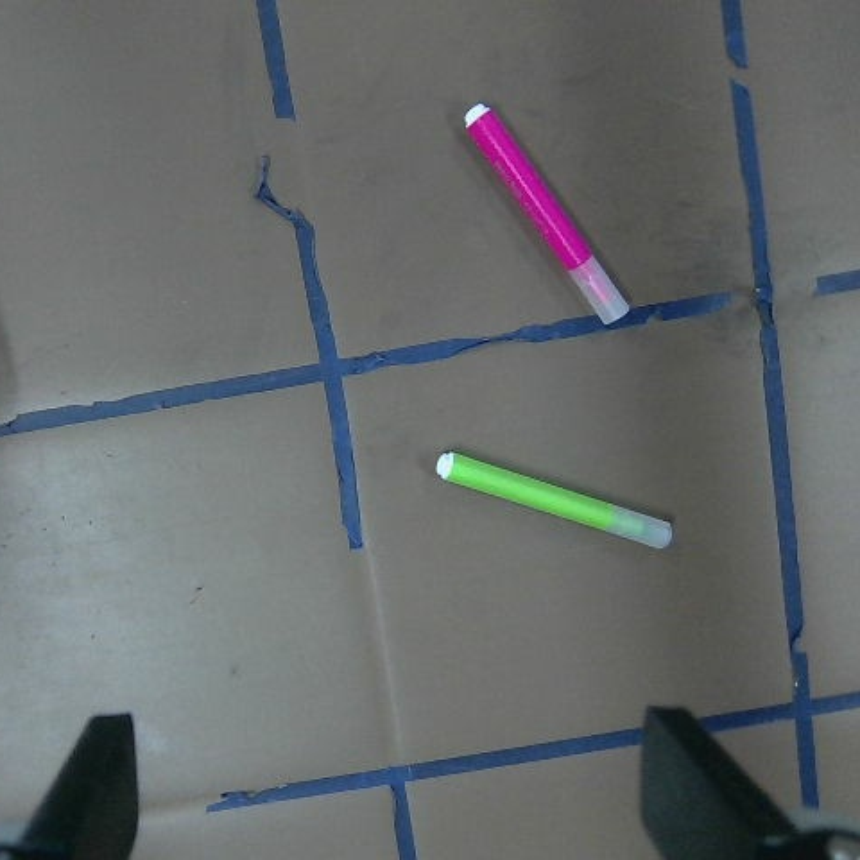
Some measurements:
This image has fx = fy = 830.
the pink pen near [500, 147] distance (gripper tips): 0.346 metres
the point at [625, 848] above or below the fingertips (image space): below
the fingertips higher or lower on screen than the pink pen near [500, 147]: lower
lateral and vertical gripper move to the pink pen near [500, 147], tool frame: right by 0.079 metres; up by 0.179 metres
